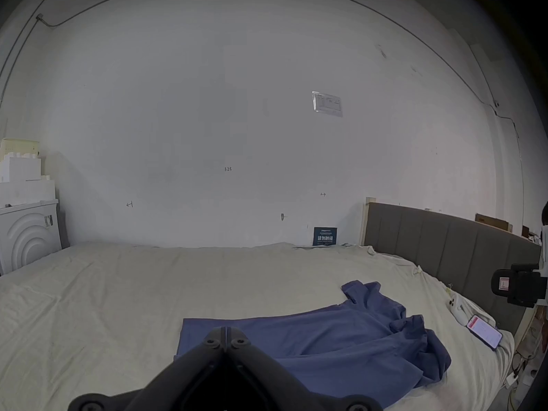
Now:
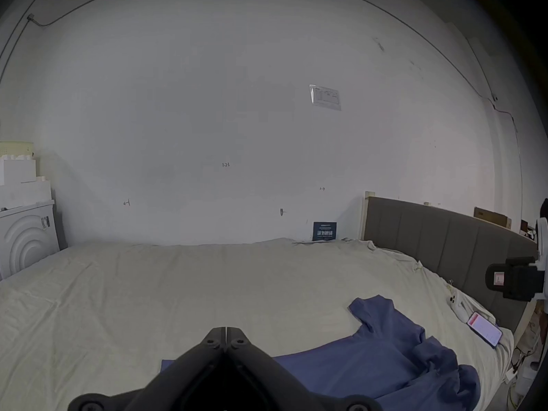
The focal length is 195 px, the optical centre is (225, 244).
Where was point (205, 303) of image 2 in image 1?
[204, 302]
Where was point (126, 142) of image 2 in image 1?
[130, 144]
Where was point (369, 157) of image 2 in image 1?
[370, 163]
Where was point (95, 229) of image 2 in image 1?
[97, 229]
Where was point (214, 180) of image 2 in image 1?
[217, 183]
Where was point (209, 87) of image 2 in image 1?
[213, 92]
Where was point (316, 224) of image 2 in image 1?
[316, 229]
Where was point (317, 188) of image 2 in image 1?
[318, 194]
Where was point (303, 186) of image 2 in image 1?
[304, 192]
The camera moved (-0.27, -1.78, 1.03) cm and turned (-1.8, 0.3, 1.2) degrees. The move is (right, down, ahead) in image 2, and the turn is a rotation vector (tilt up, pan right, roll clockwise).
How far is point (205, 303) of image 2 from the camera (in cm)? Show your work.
Same point in image 1: (204, 302)
Lens distortion: small
Without the rotation = (204, 302) rotated by (1.8, -0.3, -1.2) degrees = (204, 296)
Shift in y = 296 - 303 = -7 px, too small to triangulate
Estimated depth ≈ 53.0 cm
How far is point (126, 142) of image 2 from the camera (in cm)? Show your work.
Same point in image 1: (130, 144)
Lens distortion: too large to triangulate
Estimated depth ≈ 103.3 cm
